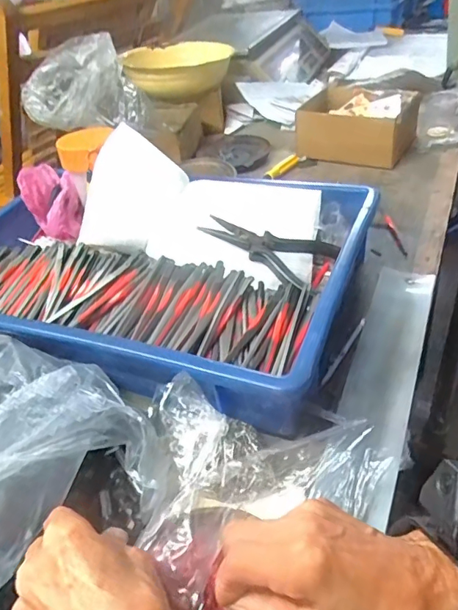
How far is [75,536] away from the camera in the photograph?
235 millimetres

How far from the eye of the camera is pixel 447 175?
0.627m

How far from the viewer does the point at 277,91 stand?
33.64 inches

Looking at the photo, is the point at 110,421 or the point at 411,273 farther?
the point at 411,273

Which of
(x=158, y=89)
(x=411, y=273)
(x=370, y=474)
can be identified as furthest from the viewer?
(x=158, y=89)

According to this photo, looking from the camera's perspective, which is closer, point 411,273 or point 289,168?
point 411,273

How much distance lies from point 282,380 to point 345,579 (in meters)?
0.123

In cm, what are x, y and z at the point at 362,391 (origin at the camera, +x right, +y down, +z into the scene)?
(11.0, 7.1, 39.9)

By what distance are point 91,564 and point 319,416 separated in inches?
8.15

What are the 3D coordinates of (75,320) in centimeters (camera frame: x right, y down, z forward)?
(-13.5, 1.4, 42.6)

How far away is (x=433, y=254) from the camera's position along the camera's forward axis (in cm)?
51.9

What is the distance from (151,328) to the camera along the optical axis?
40.8cm

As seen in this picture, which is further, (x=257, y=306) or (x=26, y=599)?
(x=257, y=306)

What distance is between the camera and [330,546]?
9.23 inches

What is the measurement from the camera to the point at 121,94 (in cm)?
69.8

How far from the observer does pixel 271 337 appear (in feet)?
1.262

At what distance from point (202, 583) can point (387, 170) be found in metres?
0.562

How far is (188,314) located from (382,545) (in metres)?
0.224

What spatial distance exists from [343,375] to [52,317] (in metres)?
0.262

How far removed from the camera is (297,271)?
490mm

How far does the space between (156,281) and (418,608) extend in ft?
1.002

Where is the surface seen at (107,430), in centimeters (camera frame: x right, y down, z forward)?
(-8.2, 8.5, 32.7)

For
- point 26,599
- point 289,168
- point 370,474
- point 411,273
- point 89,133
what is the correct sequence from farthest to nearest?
point 289,168
point 89,133
point 411,273
point 370,474
point 26,599
